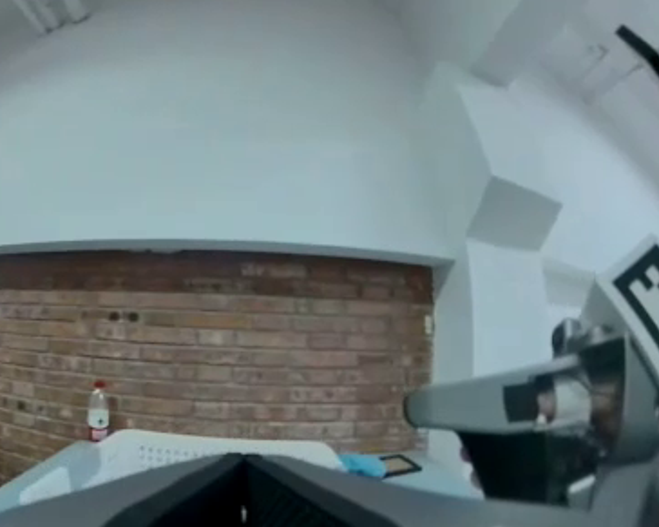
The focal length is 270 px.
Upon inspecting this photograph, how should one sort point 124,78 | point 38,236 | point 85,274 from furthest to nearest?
point 124,78, point 85,274, point 38,236

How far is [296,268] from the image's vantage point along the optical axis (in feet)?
3.03

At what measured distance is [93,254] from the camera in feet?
2.33

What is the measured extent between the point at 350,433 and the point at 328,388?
0.18m

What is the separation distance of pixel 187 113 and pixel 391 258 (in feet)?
2.78

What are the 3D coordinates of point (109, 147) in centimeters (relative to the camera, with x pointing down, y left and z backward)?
(-43.7, 69.1, -71.3)

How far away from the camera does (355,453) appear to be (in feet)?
2.67

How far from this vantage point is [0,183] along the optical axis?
21.35 inches

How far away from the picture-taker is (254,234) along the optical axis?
769mm

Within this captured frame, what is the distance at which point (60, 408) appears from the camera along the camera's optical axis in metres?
0.52

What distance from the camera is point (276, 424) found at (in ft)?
2.48

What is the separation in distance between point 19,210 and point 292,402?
1.16 meters

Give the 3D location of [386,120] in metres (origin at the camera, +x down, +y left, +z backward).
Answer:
(-0.544, -0.236, -1.069)

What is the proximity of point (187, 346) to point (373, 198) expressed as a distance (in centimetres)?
76.4

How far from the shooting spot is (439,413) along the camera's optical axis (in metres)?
0.15

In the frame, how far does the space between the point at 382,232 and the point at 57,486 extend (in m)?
0.95

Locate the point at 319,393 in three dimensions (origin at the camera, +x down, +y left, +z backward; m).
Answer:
(0.416, 0.015, -0.831)

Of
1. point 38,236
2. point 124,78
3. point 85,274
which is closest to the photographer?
point 38,236

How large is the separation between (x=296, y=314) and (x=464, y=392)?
29.97 inches

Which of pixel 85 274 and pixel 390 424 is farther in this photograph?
pixel 390 424

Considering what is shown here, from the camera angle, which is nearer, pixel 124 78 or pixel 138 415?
pixel 138 415

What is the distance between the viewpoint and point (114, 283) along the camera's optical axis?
0.71m
